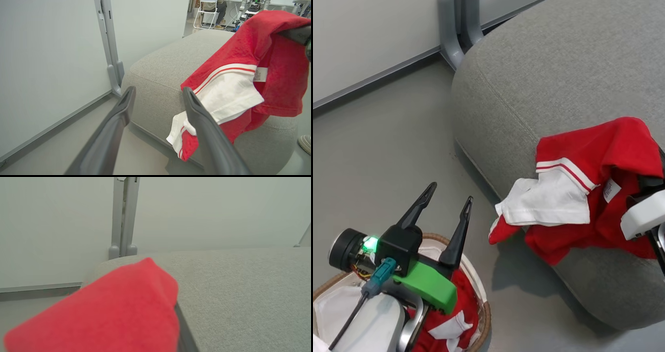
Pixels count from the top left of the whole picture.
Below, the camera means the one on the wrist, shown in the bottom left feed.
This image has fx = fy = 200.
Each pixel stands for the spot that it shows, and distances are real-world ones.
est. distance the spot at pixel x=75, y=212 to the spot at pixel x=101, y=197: 9.7 cm.
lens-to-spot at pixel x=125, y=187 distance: 64.6 cm.
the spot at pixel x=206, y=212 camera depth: 77.4 cm.
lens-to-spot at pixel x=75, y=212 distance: 62.9 cm.
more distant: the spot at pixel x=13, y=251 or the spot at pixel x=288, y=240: The spot at pixel x=288, y=240.
